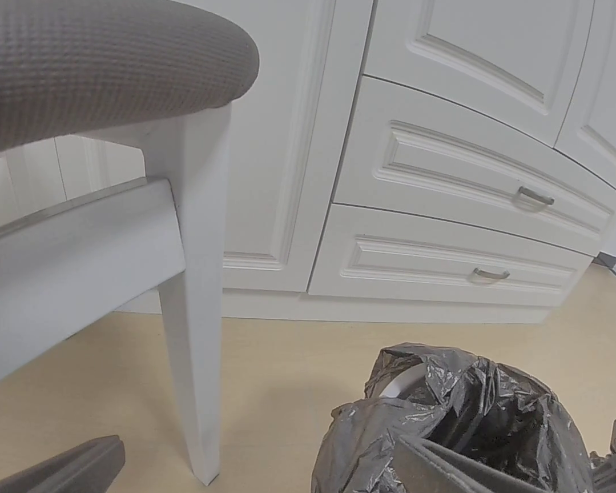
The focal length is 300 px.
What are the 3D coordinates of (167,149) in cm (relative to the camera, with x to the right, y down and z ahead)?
(-4.8, -3.6, 9.6)

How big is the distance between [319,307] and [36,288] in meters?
0.537

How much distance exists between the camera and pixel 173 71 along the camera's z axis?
0.055 meters

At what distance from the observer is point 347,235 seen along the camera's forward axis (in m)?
0.492

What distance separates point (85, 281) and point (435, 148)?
473mm

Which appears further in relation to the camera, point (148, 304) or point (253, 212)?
point (148, 304)

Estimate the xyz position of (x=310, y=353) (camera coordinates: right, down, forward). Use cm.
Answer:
(0.8, 19.7, 52.5)

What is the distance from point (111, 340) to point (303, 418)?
14.42 inches

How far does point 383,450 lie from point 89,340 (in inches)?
20.39

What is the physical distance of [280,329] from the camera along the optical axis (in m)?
0.560

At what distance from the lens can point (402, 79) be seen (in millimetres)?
374

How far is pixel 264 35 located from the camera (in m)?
0.318

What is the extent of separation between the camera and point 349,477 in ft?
0.492

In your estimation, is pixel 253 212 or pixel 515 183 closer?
pixel 253 212

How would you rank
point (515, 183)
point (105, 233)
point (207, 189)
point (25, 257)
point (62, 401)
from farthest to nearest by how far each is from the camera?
point (515, 183) → point (62, 401) → point (207, 189) → point (105, 233) → point (25, 257)

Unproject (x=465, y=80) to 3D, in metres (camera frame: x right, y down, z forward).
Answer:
(0.229, -0.240, 0.386)

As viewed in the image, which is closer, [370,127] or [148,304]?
[370,127]

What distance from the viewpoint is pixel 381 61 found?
0.359 m

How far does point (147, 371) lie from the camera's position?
40.8 centimetres

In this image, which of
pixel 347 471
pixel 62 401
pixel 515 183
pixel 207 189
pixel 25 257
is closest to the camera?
pixel 25 257

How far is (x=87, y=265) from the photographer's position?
75 millimetres

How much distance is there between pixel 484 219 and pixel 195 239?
1.820 ft

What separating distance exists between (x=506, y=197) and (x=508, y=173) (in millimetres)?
47
